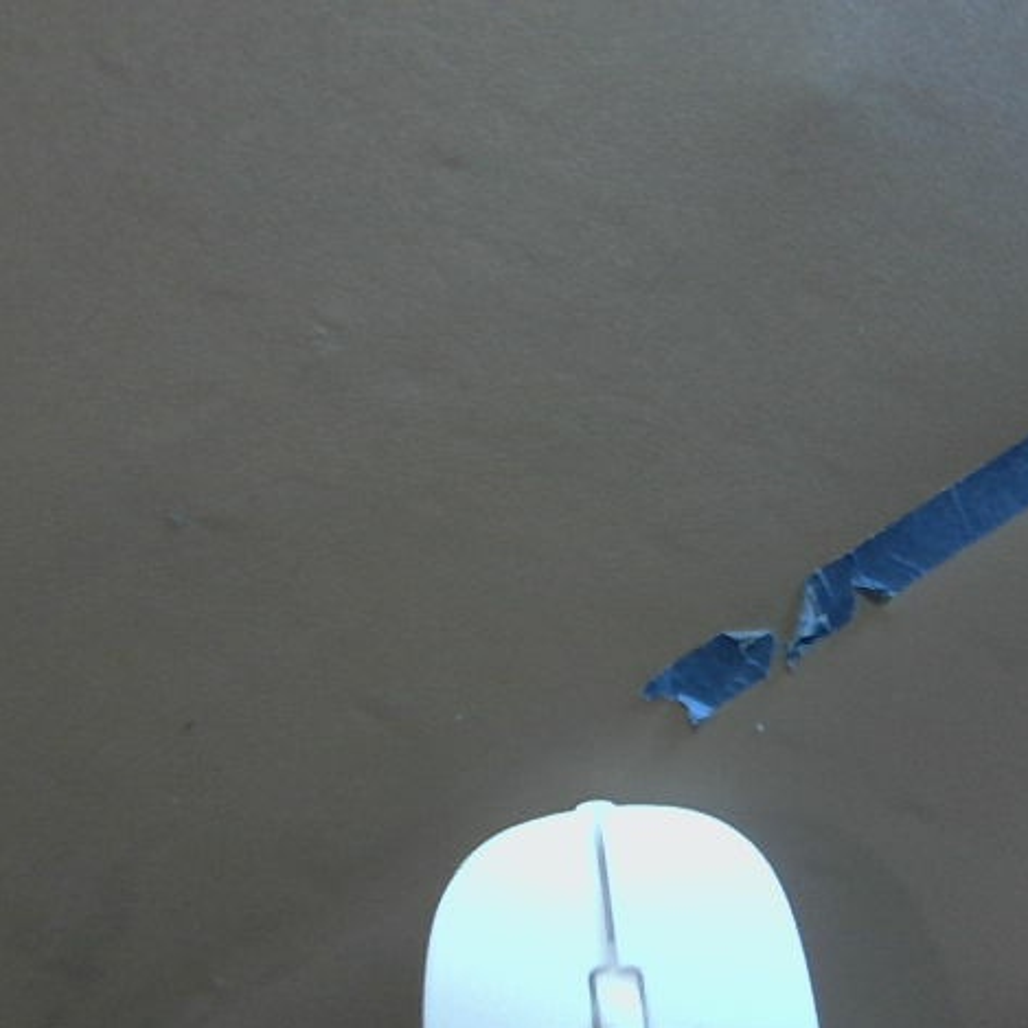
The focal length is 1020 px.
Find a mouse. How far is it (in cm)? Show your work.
Pixel: (610, 926)
Edge pixels: (432, 926), (796, 926)
Apparent size = 796 - 432 = 364 px
Physical size ≈ 5.2 cm
Distance = focal length · physical size / apparent size = 1020 · 5.2 / 364 = 14.6 cm
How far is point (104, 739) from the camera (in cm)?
16.1
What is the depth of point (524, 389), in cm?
16.2
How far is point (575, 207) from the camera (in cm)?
16.2
